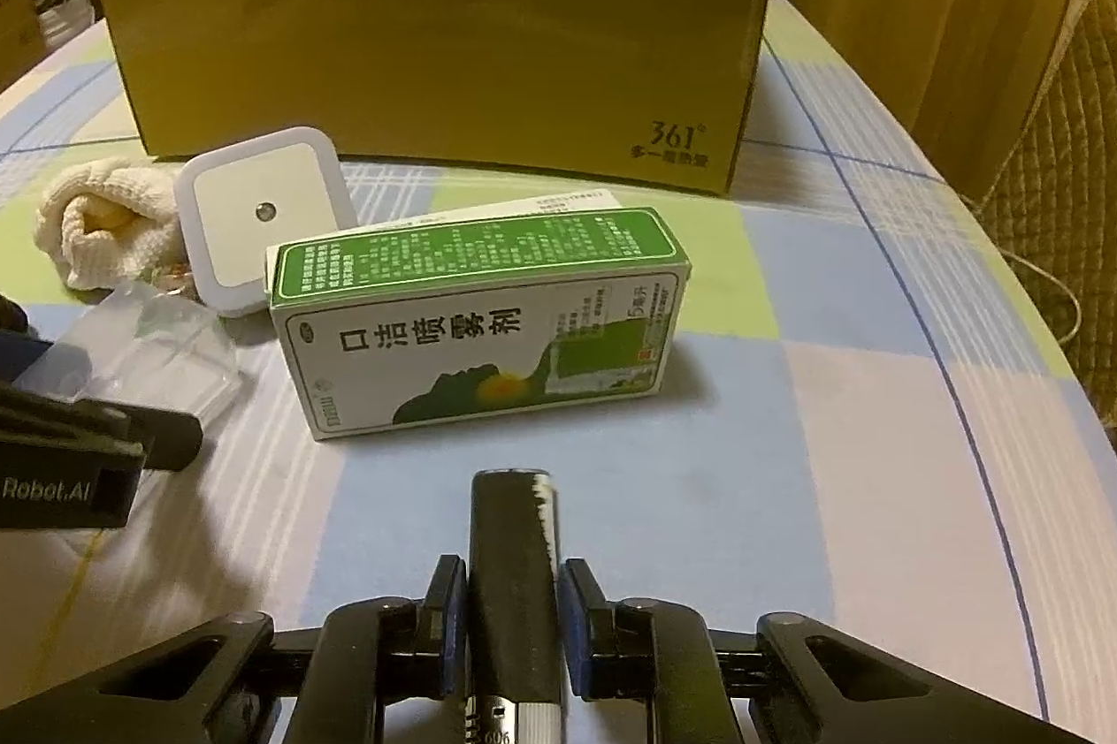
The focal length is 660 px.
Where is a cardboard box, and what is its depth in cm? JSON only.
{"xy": [554, 26], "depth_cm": 24.7}
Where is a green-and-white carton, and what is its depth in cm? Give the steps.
Pixel: (510, 313)
Opposite edges: (281, 342), (684, 287)
Span in the image = sqrt((684 - 281)^2 + (342 - 287)^2) = 407 px
Actual span: about 11.3 cm
Depth = focal length * actual span / span in the image = 660 * 11.3 / 407 = 18.3 cm
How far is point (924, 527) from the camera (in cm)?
18.3
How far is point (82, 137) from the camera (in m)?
0.368
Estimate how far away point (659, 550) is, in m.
0.181
